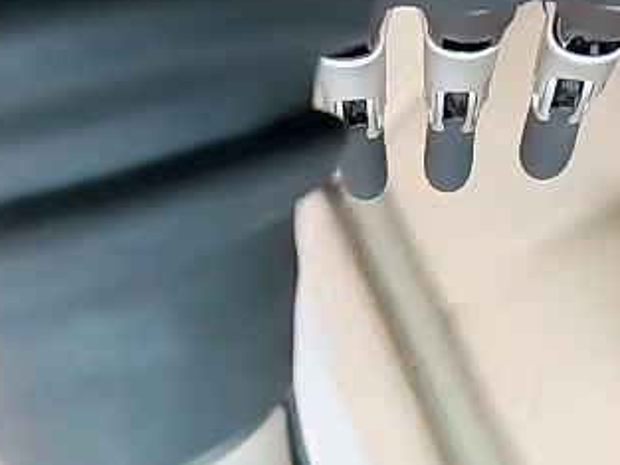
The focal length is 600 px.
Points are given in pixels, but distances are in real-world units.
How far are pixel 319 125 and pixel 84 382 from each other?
0.036m

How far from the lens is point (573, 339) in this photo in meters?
0.452

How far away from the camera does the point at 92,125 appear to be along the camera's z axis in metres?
0.053

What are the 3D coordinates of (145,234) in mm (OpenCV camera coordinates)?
(-15, 0, 58)

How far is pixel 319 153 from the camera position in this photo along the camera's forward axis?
0.063 m

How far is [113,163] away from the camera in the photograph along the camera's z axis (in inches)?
2.20

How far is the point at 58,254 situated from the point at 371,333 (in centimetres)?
53.6

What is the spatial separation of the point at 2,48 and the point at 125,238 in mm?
18

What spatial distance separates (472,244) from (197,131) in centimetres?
48.7

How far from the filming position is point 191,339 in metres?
0.065

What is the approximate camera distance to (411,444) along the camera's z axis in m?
0.534

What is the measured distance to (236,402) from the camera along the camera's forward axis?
0.071 m

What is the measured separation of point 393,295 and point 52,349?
0.527 metres

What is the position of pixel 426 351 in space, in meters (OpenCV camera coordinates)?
(0.108, 0.110, 0.545)

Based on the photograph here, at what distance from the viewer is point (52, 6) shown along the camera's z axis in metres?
0.046

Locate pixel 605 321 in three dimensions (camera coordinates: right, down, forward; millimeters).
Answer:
(227, 69, 438)

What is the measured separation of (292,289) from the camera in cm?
7.5

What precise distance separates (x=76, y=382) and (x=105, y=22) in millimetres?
36
